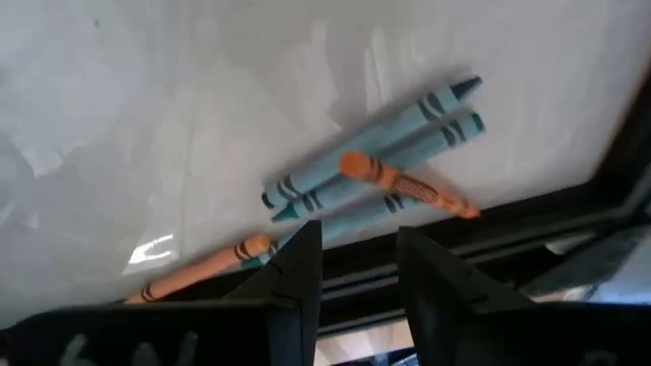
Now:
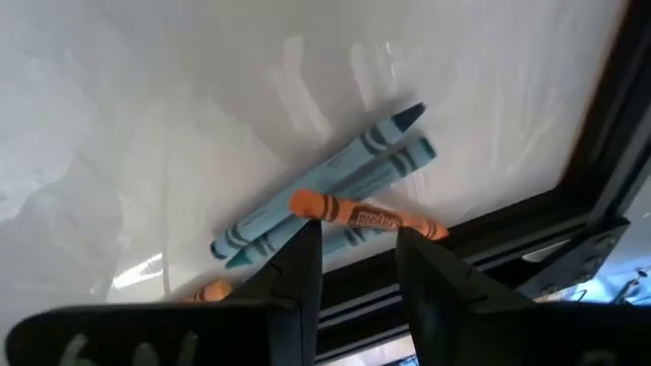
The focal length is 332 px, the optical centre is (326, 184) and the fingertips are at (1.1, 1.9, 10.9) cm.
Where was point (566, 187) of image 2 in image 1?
[597, 181]
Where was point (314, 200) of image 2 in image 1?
[362, 162]
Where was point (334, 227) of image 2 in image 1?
[377, 191]
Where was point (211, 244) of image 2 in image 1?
[262, 194]
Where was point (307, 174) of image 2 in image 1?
[365, 132]
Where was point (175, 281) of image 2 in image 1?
[221, 229]
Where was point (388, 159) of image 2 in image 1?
[439, 129]
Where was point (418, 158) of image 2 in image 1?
[467, 127]
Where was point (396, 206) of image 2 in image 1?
[437, 178]
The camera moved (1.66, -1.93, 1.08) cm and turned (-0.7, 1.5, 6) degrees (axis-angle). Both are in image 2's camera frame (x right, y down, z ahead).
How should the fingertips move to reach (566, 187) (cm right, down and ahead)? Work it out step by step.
Same point in image 1: (597, 181)
Lens distortion: small
With the camera's turn undone = (597, 181) rotated by (0.7, -1.5, -6) degrees = (581, 150)
Disparity in y = 150 − 187 = -37 px
Pixels from centre = 150 − 184 = -34 px
Depth = (focal length × move down − pixels from centre × move ahead) ÷ disparity = (332 × (-1.93) − (-34) × 1.08) ÷ (-37) = (-640.76 − (-36.72)) ÷ (-37) = -604.04 ÷ (-37) = 16.3 cm
Right of the camera = (x − centre x) × depth ÷ focal length = (566 − 326) × 16.3 ÷ 332 = 11.8 cm
Down from the camera = (y − centre y) × depth ÷ focal length = (187 − 184) × 16.3 ÷ 332 = 0.1 cm
Offset = (right, down, depth) − fingertips = (11.8, 0.1, 16.3) − (1.1, 1.9, 10.9) = (10.7, -1.8, 5.4) cm
Between the fingers? no
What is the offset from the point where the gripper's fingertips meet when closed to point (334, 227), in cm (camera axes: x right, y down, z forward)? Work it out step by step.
Same point in image 1: (377, 191)
Lens distortion: small
With the camera's turn undone = (377, 191) rotated by (0.7, -1.5, -6) degrees = (368, 182)
Disparity in y = 182 − 227 = -45 px
Pixels from centre = 182 − 184 = -2 px
Depth = (focal length × move down − pixels from centre × move ahead) ÷ disparity = (332 × (-1.93) − (-2) × 1.08) ÷ (-45) = (-640.76 − (-2.16)) ÷ (-45) = -638.6 ÷ (-45) = 14.2 cm
Right of the camera = (x − centre x) × depth ÷ focal length = (334 − 326) × 14.2 ÷ 332 = 0.3 cm
Down from the camera = (y − centre y) × depth ÷ focal length = (227 − 184) × 14.2 ÷ 332 = 1.8 cm
Offset = (right, down, depth) − fingertips = (0.3, 1.8, 14.2) − (1.1, 1.9, 10.9) = (-0.8, -0.1, 3.3) cm
Between the fingers? no
